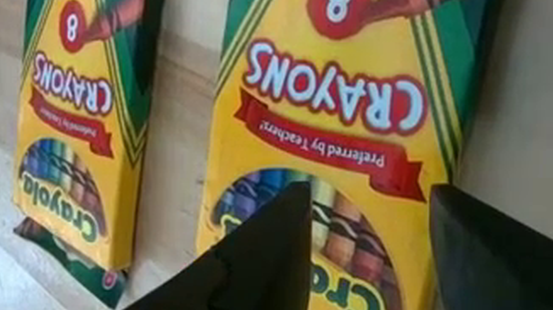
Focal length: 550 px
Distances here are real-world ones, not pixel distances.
Measured point to point, the spot at (221, 168) and the spot at (29, 209) are 11.3 cm apart.
From where the picture was taken, the spot at (273, 293) is about 7.1 cm away.
The scene depth at the spot at (139, 158) is 19.2 cm.
The camera is separated from the spot at (29, 209) by 23.0 cm.
The depth of the spot at (85, 282) is 22.2 cm.
The segment joining the spot at (139, 158) and the spot at (85, 282) has a length of 6.2 cm.
